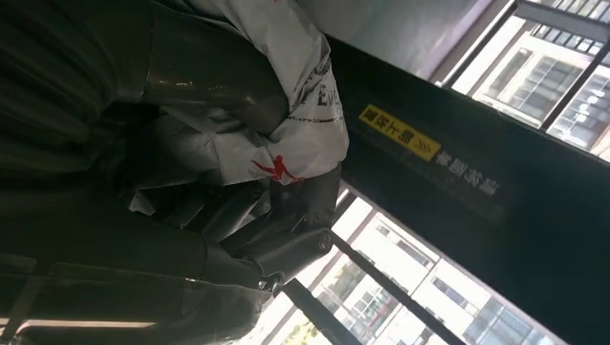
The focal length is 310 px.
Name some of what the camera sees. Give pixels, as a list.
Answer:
- bag (295, 108)

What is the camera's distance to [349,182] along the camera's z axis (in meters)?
0.342
